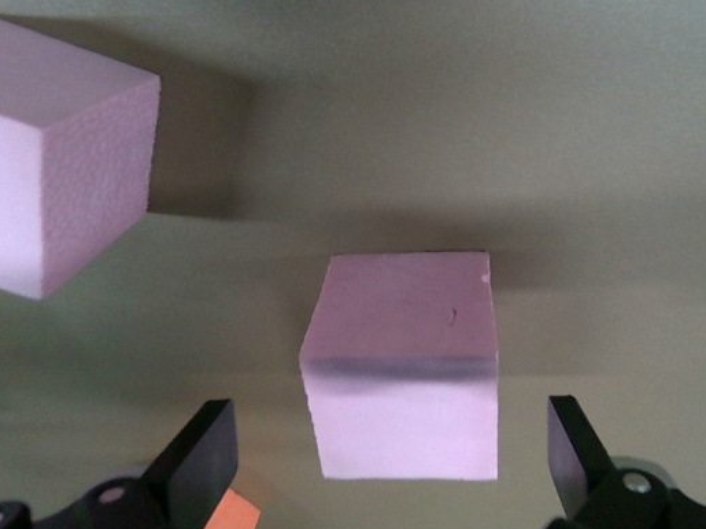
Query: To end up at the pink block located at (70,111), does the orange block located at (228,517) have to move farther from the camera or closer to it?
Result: closer
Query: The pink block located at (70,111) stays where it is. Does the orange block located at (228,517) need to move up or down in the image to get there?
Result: up
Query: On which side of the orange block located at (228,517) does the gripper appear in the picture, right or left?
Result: right
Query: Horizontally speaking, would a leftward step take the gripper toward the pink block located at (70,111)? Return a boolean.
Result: true
